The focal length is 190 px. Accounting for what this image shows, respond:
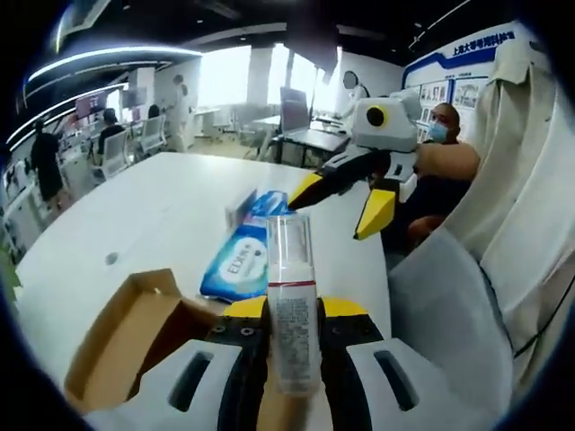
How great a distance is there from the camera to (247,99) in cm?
407.9

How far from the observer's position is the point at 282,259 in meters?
0.104

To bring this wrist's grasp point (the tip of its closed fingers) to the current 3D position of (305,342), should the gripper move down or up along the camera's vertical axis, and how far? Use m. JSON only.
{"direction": "down", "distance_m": 0.022}

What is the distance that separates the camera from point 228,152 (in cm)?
330.4

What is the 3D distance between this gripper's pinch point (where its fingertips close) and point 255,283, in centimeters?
17.4

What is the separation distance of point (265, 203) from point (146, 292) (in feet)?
1.048

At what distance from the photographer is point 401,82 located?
310.1cm

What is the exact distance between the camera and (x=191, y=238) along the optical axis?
387 mm

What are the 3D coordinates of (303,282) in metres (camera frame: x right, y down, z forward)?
(0.005, 0.038, 0.101)

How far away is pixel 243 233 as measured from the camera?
1.217 ft

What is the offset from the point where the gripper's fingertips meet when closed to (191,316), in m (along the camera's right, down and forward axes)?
(-0.128, 0.080, 0.065)

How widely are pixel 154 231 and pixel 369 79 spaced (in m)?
4.737

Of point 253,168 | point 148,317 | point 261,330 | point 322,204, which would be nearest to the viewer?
point 261,330

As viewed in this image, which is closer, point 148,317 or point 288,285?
point 288,285

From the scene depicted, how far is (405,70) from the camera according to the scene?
275.0cm

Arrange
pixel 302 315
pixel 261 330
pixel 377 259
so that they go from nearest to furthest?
pixel 261 330 < pixel 302 315 < pixel 377 259

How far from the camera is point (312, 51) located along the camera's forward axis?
655 mm

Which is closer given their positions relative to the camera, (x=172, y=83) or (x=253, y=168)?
(x=253, y=168)

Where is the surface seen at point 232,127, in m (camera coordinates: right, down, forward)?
(-1.494, -2.065, 4.056)

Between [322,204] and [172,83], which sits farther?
[172,83]

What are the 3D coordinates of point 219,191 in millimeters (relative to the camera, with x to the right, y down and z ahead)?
(-240, -72, 575)

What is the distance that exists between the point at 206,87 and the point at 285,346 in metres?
5.633

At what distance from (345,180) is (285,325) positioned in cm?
16.5

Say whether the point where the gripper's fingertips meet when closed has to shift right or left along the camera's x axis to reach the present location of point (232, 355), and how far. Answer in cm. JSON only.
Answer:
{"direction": "left", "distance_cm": 2.0}

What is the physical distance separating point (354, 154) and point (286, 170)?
58.2cm

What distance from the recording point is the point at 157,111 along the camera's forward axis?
2084mm

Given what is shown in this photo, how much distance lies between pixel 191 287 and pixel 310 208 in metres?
0.376
